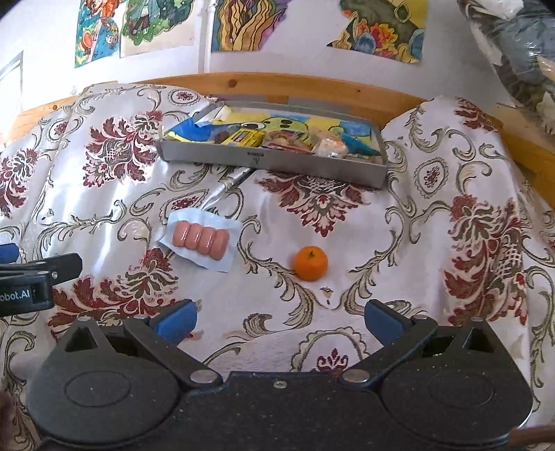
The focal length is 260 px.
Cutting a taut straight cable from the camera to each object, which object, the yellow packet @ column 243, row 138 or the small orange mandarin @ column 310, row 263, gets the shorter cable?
The small orange mandarin.
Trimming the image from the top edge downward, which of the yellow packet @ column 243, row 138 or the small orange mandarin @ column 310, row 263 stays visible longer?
The small orange mandarin.
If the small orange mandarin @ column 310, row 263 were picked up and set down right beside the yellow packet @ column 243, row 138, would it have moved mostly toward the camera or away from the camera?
Away from the camera.
